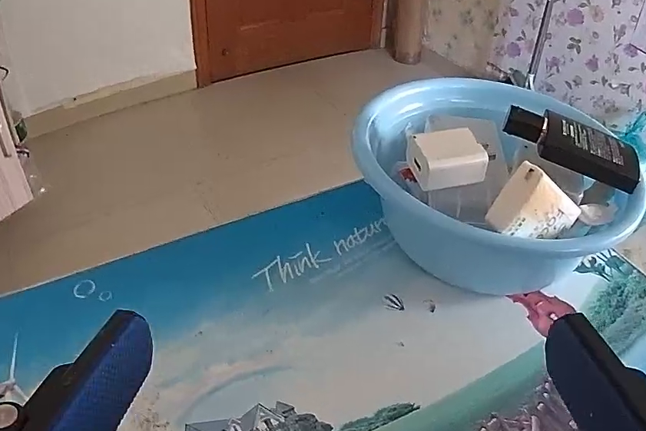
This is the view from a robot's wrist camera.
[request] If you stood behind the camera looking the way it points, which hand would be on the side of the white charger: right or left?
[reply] right
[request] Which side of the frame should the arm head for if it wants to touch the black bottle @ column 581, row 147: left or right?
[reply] right
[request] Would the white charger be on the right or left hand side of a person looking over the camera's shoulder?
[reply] right
